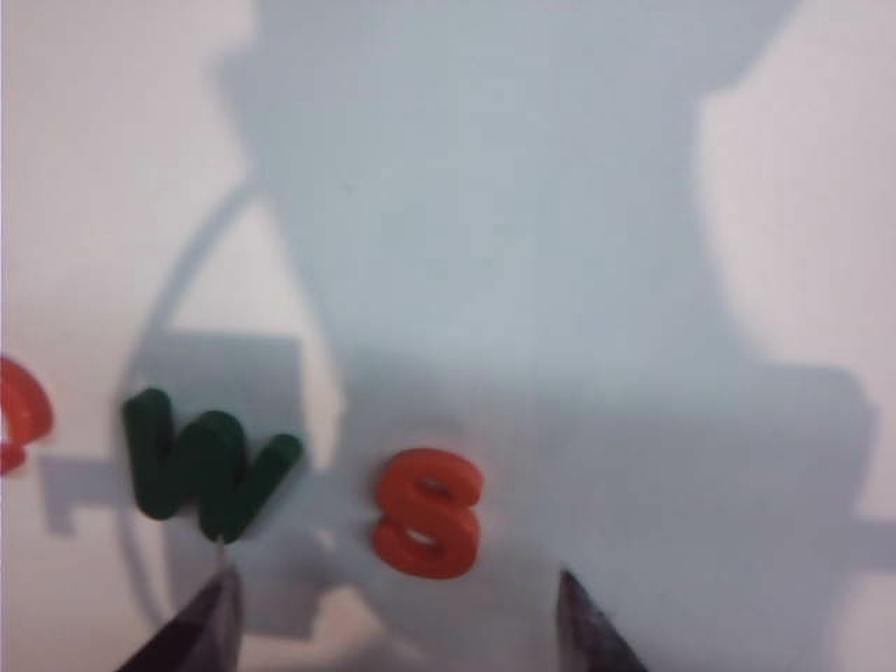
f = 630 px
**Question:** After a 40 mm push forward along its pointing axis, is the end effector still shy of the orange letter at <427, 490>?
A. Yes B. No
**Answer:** B.

